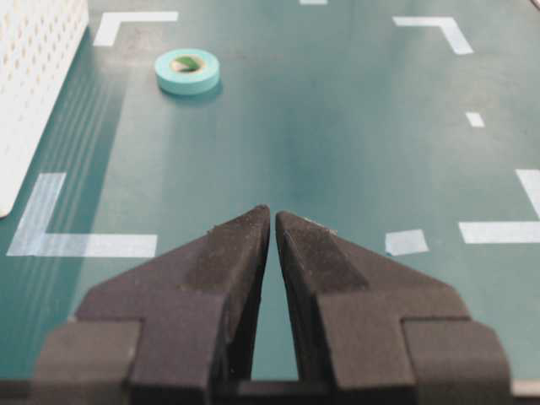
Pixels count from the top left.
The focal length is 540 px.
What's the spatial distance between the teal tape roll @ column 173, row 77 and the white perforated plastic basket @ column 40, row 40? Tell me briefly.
Just about 10.5cm.
